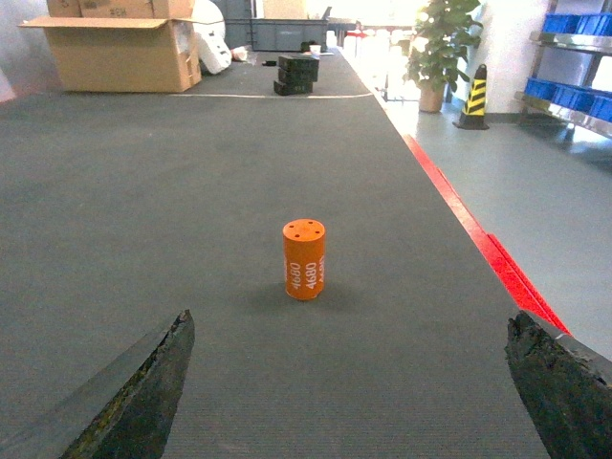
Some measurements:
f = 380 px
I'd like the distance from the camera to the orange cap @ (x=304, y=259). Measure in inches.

15.7in

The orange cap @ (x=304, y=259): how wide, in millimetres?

42mm

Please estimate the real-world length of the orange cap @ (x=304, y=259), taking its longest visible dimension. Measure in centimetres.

8.9cm

